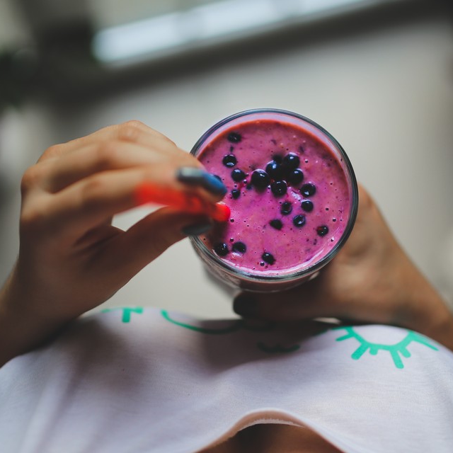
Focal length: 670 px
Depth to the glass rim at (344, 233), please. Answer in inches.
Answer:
12.5 in
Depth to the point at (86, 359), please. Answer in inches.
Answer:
12.6 in
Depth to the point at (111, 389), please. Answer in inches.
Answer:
12.5 in
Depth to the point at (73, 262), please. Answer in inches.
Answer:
11.2 in
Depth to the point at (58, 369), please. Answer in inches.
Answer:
12.3 in
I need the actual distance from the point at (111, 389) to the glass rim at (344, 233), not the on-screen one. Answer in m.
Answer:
0.132 m
